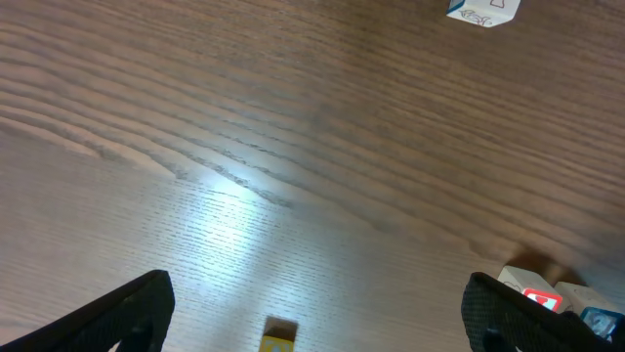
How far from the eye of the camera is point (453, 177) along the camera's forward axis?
0.240m

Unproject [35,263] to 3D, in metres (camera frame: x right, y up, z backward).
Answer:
(-0.248, -0.078, -0.279)

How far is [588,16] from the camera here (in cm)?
20.5

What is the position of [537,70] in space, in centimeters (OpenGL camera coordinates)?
(15.3, 7.2, -21.6)

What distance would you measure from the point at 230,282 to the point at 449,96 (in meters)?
0.231

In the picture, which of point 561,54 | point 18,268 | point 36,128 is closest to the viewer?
point 561,54

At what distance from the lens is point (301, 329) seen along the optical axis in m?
0.288

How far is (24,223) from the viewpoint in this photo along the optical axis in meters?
0.268

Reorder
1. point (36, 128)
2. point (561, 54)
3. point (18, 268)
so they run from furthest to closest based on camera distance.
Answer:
point (18, 268), point (36, 128), point (561, 54)

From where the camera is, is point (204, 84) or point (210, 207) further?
point (210, 207)

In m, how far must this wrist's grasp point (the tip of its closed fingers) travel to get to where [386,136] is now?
0.161

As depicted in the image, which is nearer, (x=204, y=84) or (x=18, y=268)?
(x=204, y=84)

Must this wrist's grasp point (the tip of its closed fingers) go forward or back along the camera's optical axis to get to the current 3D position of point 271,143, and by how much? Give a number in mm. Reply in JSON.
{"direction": "forward", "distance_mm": 143}

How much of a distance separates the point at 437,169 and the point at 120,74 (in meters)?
0.244

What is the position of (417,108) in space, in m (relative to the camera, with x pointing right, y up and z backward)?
(0.074, 0.049, -0.226)

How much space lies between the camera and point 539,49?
21.2 cm

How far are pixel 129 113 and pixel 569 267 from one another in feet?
1.215

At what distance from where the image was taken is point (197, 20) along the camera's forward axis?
215 millimetres

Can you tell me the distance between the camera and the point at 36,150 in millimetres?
248

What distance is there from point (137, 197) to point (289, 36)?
0.571 ft

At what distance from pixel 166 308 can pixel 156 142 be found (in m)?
0.179

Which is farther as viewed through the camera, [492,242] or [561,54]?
[492,242]

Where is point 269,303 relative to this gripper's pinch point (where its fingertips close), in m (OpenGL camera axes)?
(-0.039, -0.079, -0.186)

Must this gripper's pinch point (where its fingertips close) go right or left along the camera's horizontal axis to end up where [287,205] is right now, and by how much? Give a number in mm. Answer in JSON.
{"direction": "left", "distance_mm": 20}

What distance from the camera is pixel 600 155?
230mm

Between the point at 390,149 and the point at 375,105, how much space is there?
0.034 metres

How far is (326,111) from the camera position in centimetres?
23.0
